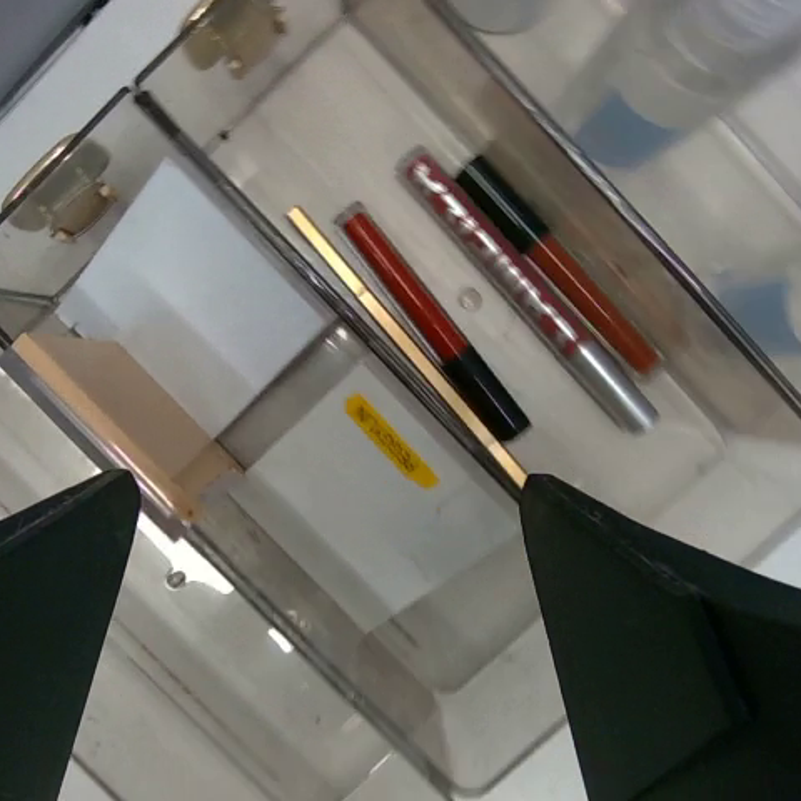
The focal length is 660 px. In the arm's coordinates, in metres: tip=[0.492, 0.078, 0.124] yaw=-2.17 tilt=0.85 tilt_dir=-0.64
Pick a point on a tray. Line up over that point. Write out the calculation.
Tray: pixel (294, 628)
Spot straight below the gripper: (328, 454)
Offset right in the picture ≈ -0.010 m
Offset up in the picture ≈ -0.051 m
Picture right, in the arm's axes = (cos(yaw), sin(yaw)) = (cos(-2.17), sin(-2.17)) = (-0.564, -0.826)
Picture up, in the arm's axes = (-sin(yaw), cos(yaw)) = (0.826, -0.564)
Move = offset right · picture right + offset up · picture up = -0.010 · (-0.564, -0.826) + (-0.051) · (0.826, -0.564) = (-0.036, 0.037) m
Target = tip + move = (0.492, 0.078) + (-0.036, 0.037) = (0.456, 0.115) m
Length of the move = √((-0.036)² + 0.037²) = 0.052 m
Lined up to begin with (within 0.02 m)? 0.052 ≥ 0.02, so no
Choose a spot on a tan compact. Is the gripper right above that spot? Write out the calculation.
Tan compact: pixel (110, 408)
Spot straight below the gripper: (328, 454)
Offset right in the picture ≈ -0.059 m
Offset up in the picture ≈ 0.017 m
Picture right, in the arm's axes = (cos(yaw), sin(yaw)) = (cos(-2.17), sin(-2.17)) = (-0.564, -0.826)
Picture up, in the arm's axes = (-sin(yaw), cos(yaw)) = (0.826, -0.564)
Move = offset right · picture right + offset up · picture up = -0.059 · (-0.564, -0.826) + 0.017 · (0.826, -0.564) = (0.047, 0.039) m
Target = tip + move = (0.492, 0.078) + (0.047, 0.039) = (0.539, 0.117) m
Length of the move = √(0.047² + 0.039²) = 0.061 m
Lined up (within 0.02 m)? 0.061 ≥ 0.02, so no
